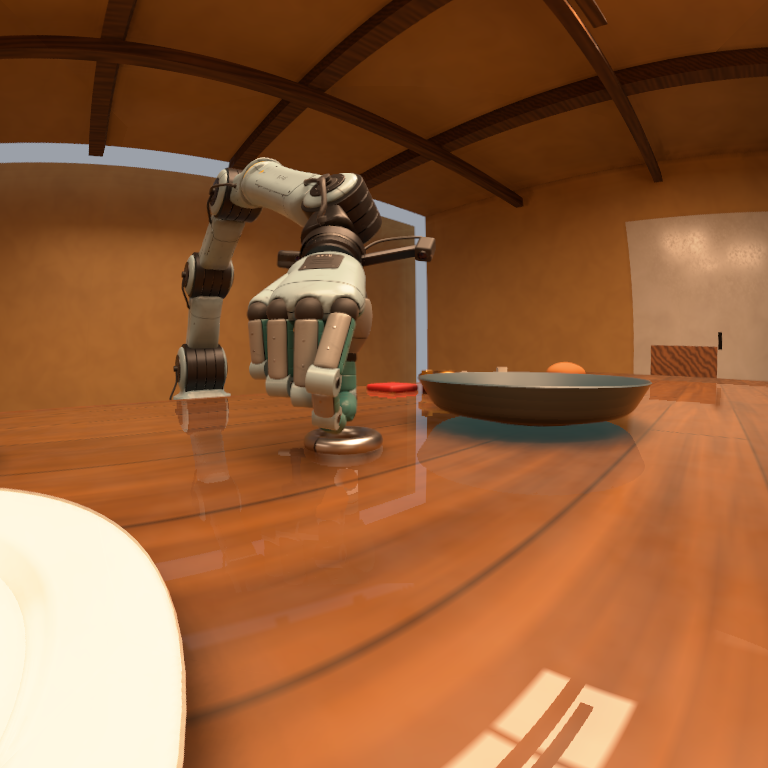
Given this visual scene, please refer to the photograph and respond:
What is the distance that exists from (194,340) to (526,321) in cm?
497.7

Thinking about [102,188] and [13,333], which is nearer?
[13,333]

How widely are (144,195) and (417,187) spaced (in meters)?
3.867

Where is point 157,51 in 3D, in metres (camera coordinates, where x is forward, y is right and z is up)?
(1.638, -1.644, 2.414)

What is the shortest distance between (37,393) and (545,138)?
21.691 ft

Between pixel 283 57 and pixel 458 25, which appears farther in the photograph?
pixel 283 57

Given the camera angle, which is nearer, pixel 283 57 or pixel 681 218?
pixel 283 57

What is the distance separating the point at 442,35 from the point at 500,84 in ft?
2.746

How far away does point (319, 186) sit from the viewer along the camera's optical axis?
38.1cm

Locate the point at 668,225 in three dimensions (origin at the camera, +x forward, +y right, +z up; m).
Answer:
(3.385, 3.420, 1.905)

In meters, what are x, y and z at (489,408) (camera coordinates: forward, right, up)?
(0.366, 0.105, -0.024)

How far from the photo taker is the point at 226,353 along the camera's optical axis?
483.2 cm

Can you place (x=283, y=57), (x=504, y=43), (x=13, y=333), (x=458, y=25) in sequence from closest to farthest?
(x=458, y=25)
(x=504, y=43)
(x=283, y=57)
(x=13, y=333)

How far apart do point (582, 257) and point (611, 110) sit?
2.064m

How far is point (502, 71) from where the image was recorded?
241.0cm

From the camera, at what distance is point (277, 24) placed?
1.841 meters

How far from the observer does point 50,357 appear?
3252 mm

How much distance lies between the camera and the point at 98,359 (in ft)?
12.071

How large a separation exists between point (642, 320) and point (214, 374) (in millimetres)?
4656

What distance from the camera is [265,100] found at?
2839mm

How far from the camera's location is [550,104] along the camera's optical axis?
101.85 inches

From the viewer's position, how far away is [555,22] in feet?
5.521

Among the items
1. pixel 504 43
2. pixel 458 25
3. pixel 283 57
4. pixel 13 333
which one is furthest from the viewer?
pixel 13 333
